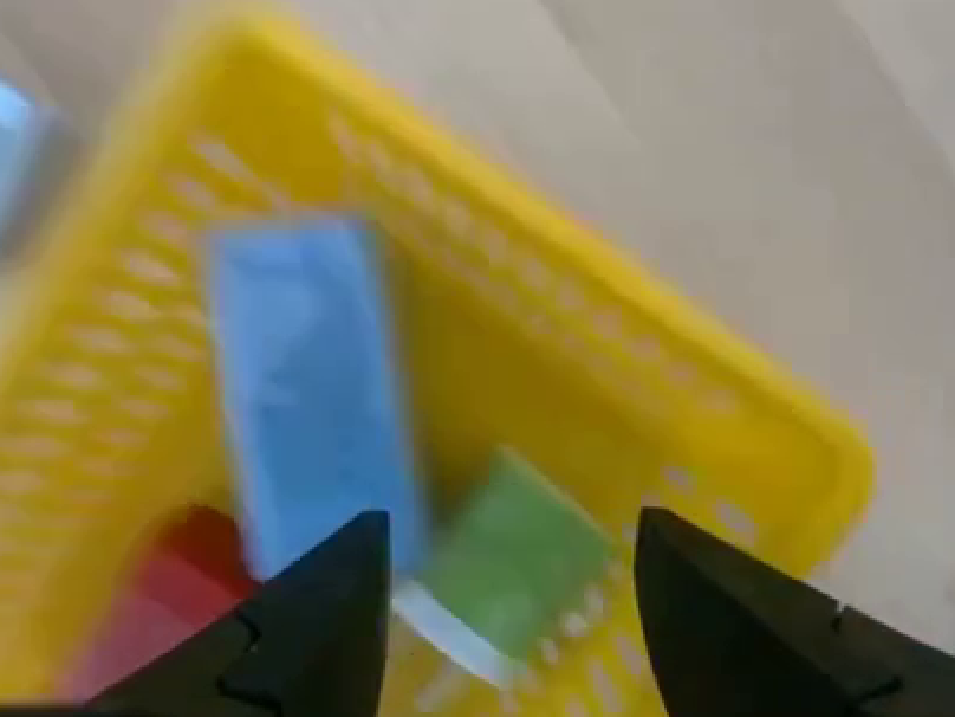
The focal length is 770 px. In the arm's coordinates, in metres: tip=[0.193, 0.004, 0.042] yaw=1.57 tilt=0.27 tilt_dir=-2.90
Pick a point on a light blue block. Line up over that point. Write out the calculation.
Light blue block: pixel (306, 384)
Going straight down, the gripper lands at: (518, 509)
Gap right in the image ≈ -0.032 m
Gap up in the image ≈ 0.022 m
Image right, in the arm's axes = (cos(yaw), sin(yaw)) = (cos(1.57), sin(1.57)) = (0.001, 1.000)
Image up, in the arm's axes = (-sin(yaw), cos(yaw)) = (-1.000, 0.001)
Move = gap right × image right + gap up × image up = -0.032 × (0.001, 1.000) + 0.022 × (-1.000, 0.001) = (-0.022, -0.032) m
Goal = tip + move = (0.193, 0.004) + (-0.022, -0.032) = (0.171, -0.028) m
Distance to move = √((-0.022)² + (-0.032)²) = 0.039 m
Already lined up (within 0.02 m)? 0.039 ≥ 0.02, so no
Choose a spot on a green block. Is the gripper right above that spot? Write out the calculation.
Green block: pixel (511, 557)
Going straight down, the gripper lands at: (518, 509)
Gap right in the image ≈ -0.001 m
Gap up in the image ≈ -0.008 m
Image right, in the arm's axes = (cos(yaw), sin(yaw)) = (cos(1.57), sin(1.57)) = (0.001, 1.000)
Image up, in the arm's axes = (-sin(yaw), cos(yaw)) = (-1.000, 0.001)
Move = gap right × image right + gap up × image up = -0.001 × (0.001, 1.000) + (-0.008) × (-1.000, 0.001) = (0.008, -0.001) m
Goal = tip + move = (0.193, 0.004) + (0.008, -0.001) = (0.201, 0.003) m
Distance to move = √(0.008² + (-0.001)²) = 0.008 m
Lined up (within 0.02 m)? 0.008 < 0.02, so yes
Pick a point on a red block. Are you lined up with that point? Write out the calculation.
Red block: pixel (173, 599)
Going straight down, the gripper lands at: (518, 509)
Gap right in the image ≈ -0.059 m
Gap up in the image ≈ -0.016 m
Image right, in the arm's axes = (cos(yaw), sin(yaw)) = (cos(1.57), sin(1.57)) = (0.001, 1.000)
Image up, in the arm's axes = (-sin(yaw), cos(yaw)) = (-1.000, 0.001)
Move = gap right × image right + gap up × image up = -0.059 × (0.001, 1.000) + (-0.016) × (-1.000, 0.001) = (0.016, -0.059) m
Goal = tip + move = (0.193, 0.004) + (0.016, -0.059) = (0.209, -0.055) m
Distance to move = √(0.016² + (-0.059)²) = 0.061 m
Lined up (within 0.02 m)? 0.061 ≥ 0.02, so no
